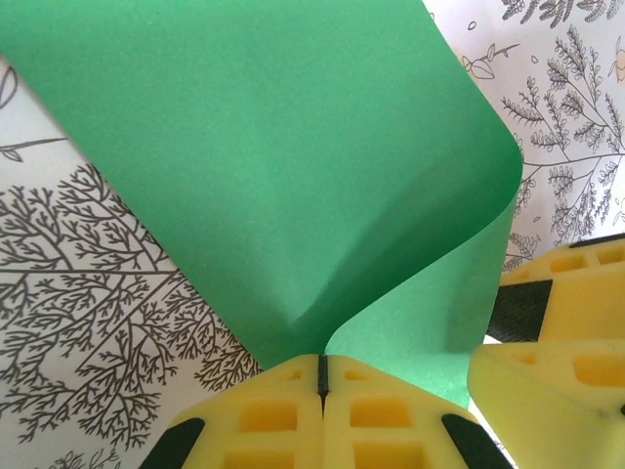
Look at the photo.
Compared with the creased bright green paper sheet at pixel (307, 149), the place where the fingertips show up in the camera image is lower.
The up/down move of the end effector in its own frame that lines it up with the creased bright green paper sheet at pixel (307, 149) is 0.05 m up.
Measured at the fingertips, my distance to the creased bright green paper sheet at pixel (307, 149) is 0.06 m.
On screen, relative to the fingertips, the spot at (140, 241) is higher.
